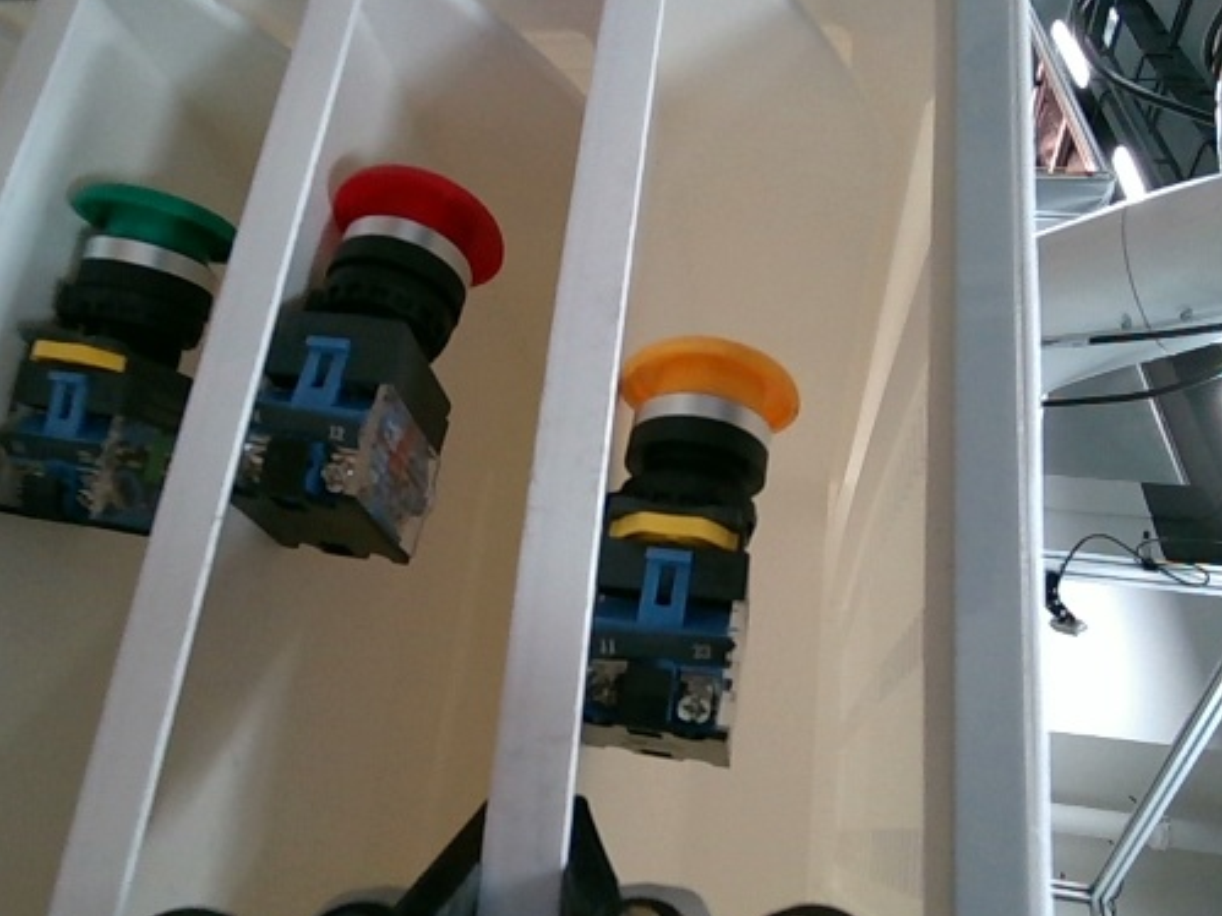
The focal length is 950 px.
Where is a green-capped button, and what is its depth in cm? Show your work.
Location: (121, 371)
Edge pixels: (61, 520), (154, 190)
Apparent size = sqrt((154 - 61)^2 + (520 - 190)^2) = 343 px
Real size ≈ 7.5 cm
Distance from the camera = focal length * real size / apparent size = 950 * 7.5 / 343 = 20.8 cm
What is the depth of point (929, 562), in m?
0.144
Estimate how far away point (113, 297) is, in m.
0.209
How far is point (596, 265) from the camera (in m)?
0.164
